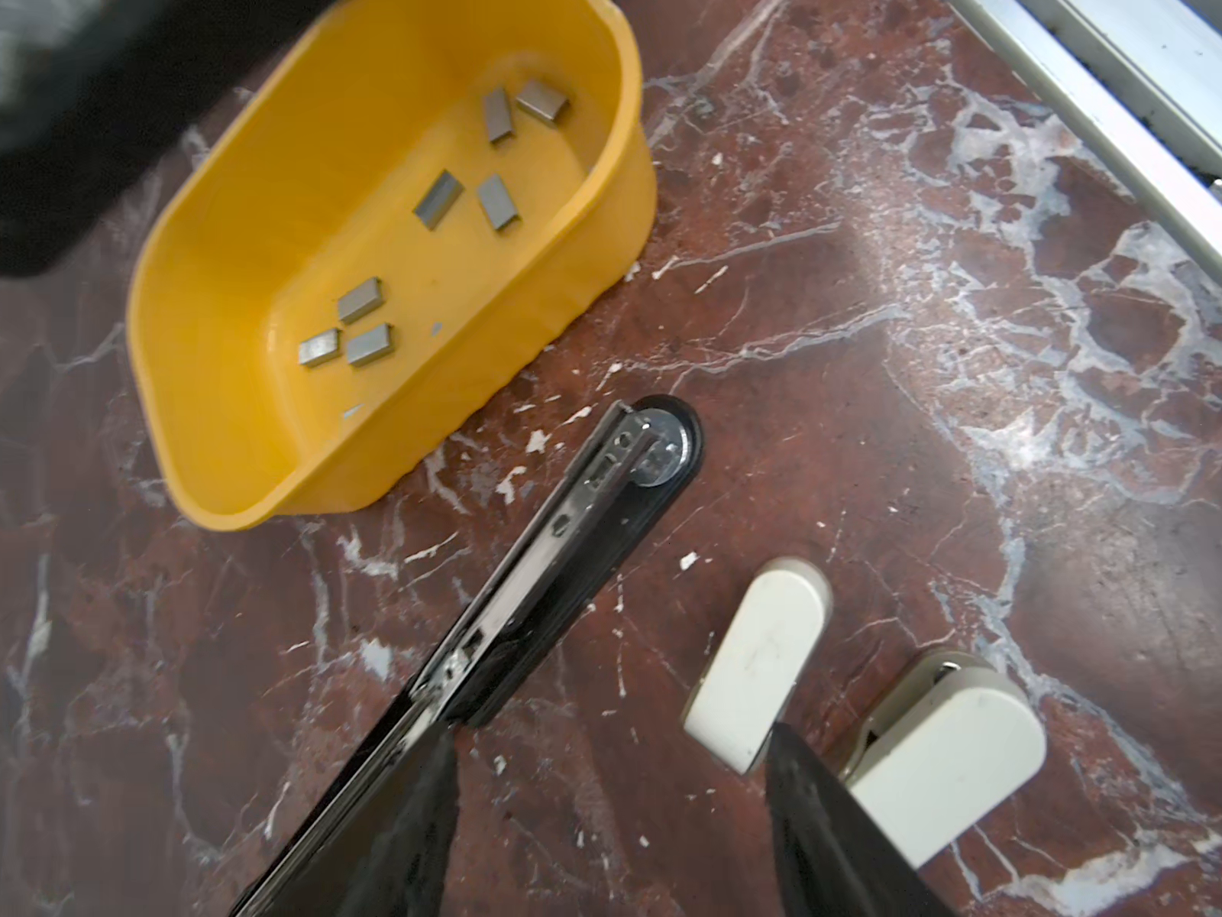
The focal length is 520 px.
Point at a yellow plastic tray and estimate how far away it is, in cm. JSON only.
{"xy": [289, 221], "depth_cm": 26.9}
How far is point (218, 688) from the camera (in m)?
0.280
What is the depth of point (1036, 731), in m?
0.123
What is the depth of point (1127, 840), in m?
0.144
